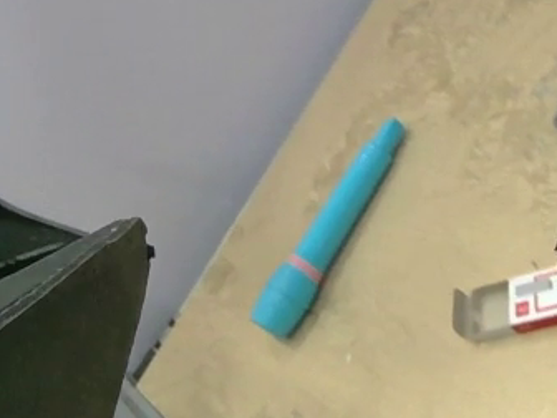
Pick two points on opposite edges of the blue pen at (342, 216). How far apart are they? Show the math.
Real span ~ 23.2 cm
Endpoints: (264, 329), (404, 127)
Apparent span = sqrt((404 - 264)**2 + (329 - 127)**2) = 246 px
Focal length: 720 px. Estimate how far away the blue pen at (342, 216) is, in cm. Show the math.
Depth = focal length * real span / apparent span = 720 * 23.2 / 246 = 67.9 cm
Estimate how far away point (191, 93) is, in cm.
86.4
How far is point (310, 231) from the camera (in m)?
0.68
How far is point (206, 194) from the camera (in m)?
0.89
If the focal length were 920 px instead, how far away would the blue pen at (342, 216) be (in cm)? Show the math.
Depth = focal length * real span / apparent span = 920 * 23.2 / 246 = 86.8 cm
